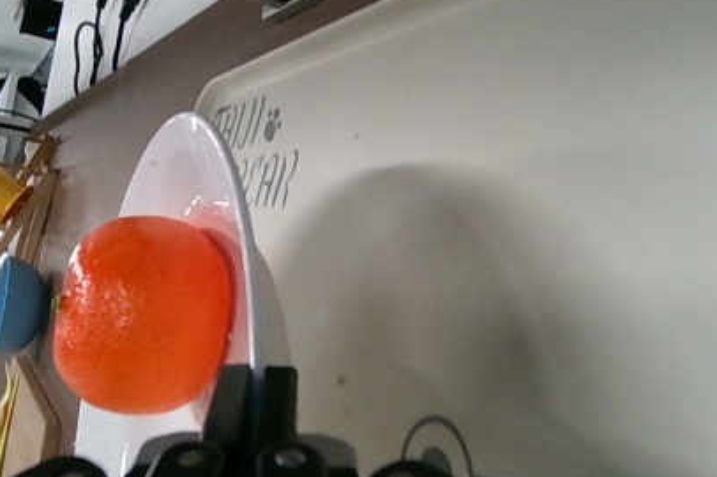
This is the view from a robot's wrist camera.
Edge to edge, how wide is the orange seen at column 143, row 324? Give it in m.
Best guess: 0.059 metres.
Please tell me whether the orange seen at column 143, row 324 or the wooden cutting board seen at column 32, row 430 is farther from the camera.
The more distant is the wooden cutting board.
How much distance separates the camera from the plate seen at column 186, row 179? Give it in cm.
Depth: 26.5 centimetres.
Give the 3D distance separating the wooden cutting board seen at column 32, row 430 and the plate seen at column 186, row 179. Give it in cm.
approx 63.5 centimetres
